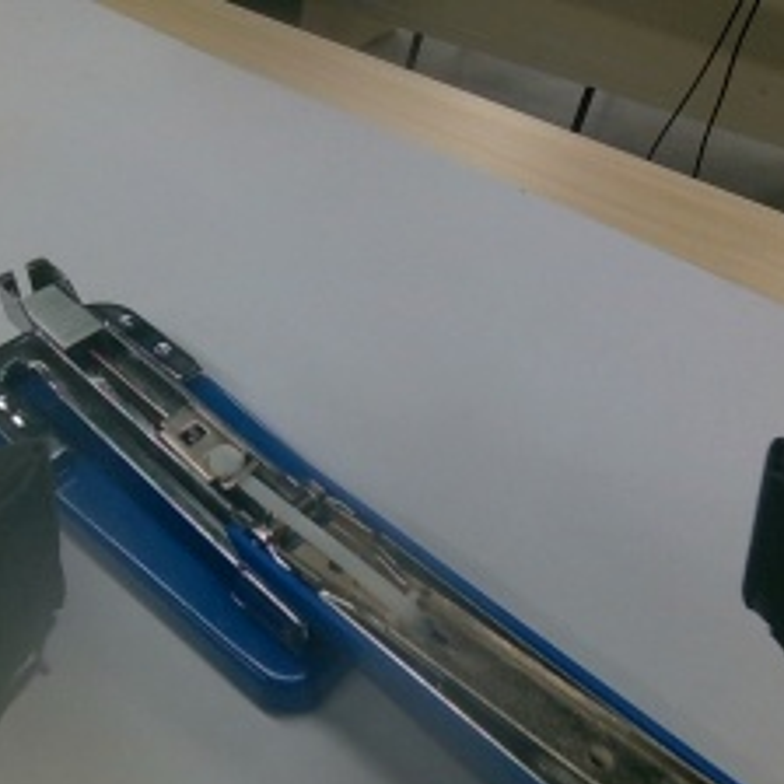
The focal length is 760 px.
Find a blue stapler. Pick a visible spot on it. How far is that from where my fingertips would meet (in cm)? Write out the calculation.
Where the fingertips would meet: at (394, 477), depth ≈ 11.2 cm
Blue stapler: at (292, 586), depth ≈ 15.6 cm
Ahead = object depth - fingertip depth = 15.6 - 11.2 = 4.4 cm
Right of the fingertips ≈ -1.7 cm
Down from the fingertips ≈ 2.6 cm
Straight-line distance = √(ahead² + right² + down²) = √(4.4² + (-1.7)² + 2.6²) = 5.4 cm
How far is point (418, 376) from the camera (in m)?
0.235
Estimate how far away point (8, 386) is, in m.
0.204
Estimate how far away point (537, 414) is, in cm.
22.7
